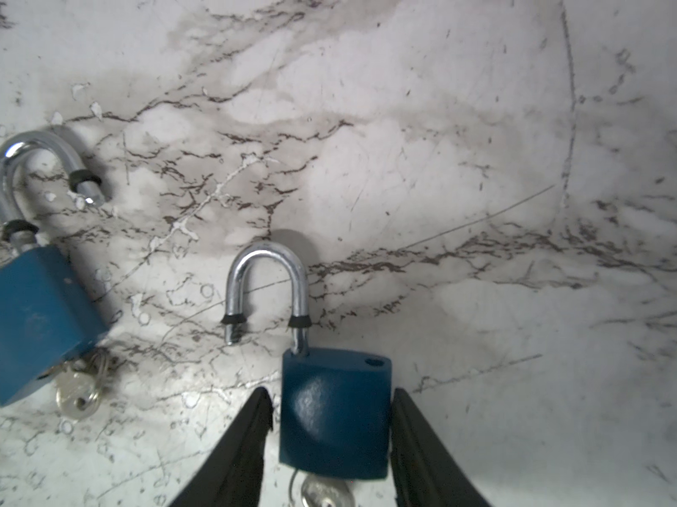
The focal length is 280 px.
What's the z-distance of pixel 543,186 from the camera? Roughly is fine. 0.10 meters
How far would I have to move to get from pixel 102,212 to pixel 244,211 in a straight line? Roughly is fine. 0.06 meters
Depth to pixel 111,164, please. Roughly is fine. 0.11 meters
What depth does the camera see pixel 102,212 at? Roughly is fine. 0.11 meters
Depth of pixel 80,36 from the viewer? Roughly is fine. 0.11 meters
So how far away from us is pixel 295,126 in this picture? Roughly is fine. 0.10 meters
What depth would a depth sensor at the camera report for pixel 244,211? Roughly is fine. 0.11 meters
